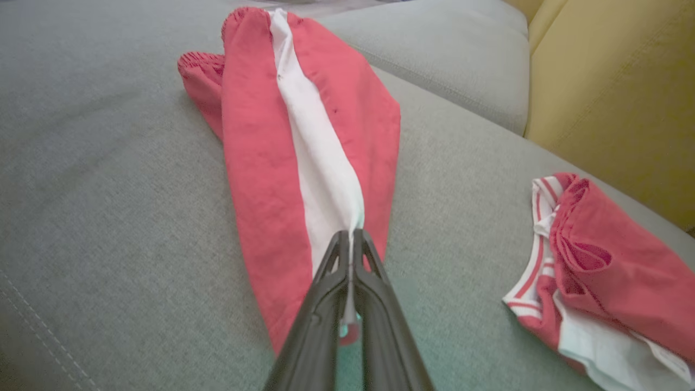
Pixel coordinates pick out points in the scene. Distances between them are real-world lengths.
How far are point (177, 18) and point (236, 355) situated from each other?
1.530 ft

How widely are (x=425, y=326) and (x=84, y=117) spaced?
0.306 m

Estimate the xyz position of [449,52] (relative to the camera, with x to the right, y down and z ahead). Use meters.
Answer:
(0.247, -0.403, 0.644)

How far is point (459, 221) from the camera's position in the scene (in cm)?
22.2

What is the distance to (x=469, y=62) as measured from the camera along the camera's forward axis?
64.6 cm

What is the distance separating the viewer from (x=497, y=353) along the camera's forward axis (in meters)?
0.162

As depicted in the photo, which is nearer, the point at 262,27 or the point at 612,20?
the point at 262,27

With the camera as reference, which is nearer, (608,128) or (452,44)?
(608,128)

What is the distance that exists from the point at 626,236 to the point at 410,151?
0.186 meters

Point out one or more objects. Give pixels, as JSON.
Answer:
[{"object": "garment", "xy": [304, 147]}]

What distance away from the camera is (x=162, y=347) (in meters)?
0.135

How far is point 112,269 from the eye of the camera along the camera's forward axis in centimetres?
15.1

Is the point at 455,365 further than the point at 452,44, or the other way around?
the point at 452,44

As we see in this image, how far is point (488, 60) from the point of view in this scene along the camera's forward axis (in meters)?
0.717

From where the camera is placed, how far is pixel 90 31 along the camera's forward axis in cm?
29.5

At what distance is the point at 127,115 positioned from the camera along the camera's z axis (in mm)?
219

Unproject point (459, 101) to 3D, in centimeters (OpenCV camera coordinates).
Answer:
(22.4, -23.6, 53.9)

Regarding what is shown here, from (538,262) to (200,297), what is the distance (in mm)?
236
